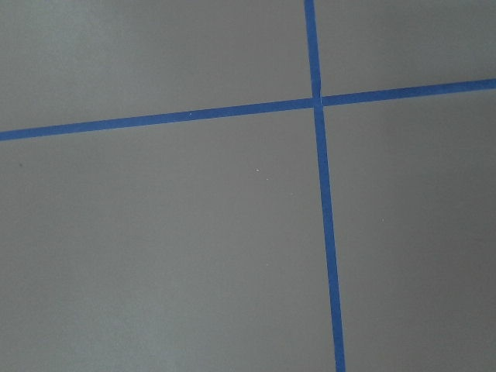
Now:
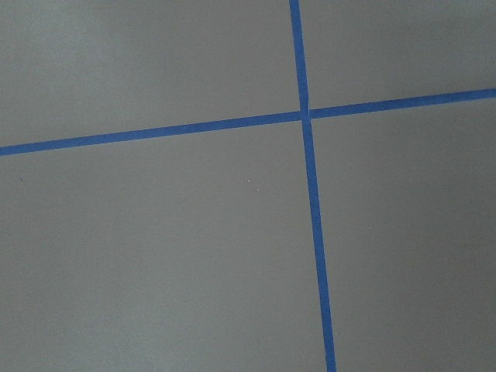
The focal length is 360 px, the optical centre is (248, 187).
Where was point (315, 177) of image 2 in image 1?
[327, 167]
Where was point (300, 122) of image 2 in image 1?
[312, 109]
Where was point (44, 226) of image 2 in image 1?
[44, 215]
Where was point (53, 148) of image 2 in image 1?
[54, 134]
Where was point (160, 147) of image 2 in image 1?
[165, 134]
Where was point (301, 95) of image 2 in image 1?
[313, 82]
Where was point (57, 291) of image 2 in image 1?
[57, 283]
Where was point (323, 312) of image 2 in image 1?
[333, 307]
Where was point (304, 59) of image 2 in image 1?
[317, 44]
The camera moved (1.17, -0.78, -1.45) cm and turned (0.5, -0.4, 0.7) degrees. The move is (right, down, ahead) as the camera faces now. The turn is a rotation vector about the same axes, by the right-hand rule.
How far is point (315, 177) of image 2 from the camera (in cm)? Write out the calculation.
Match in image 1: (327, 167)
Lens distortion: small
Corrected for the turn = (327, 167) rotated by (-0.5, 0.4, -0.7) degrees = (329, 169)
Disparity in x = 329 − 315 = 14 px
Pixels from centre = 329 − 248 = 81 px
Depth = (focal length × move right − pixels from centre × move ahead) ÷ disparity = (360 × 1.17 − 81 × (-1.45)) ÷ 14 = (421.2 − (-117.45)) ÷ 14 = 538.65 ÷ 14 = 38.5 cm
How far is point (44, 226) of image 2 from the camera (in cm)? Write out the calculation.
Match in image 1: (44, 215)
Lens distortion: small
Corrected for the turn = (44, 215) rotated by (-0.5, 0.4, -0.7) degrees = (48, 221)
Disparity in y = 221 − 226 = -5 px, too small to triangulate
Estimated depth ≈ 41.8 cm
